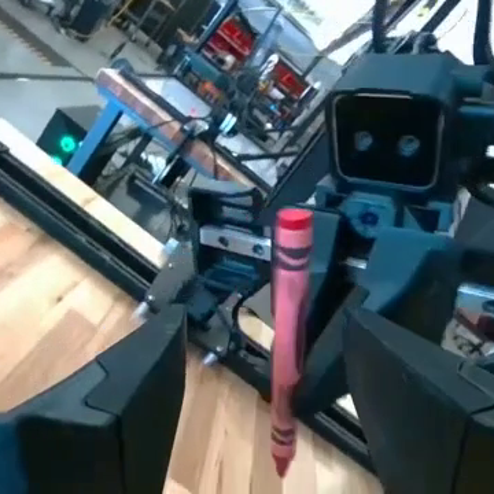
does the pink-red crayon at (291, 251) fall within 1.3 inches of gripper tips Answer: Yes
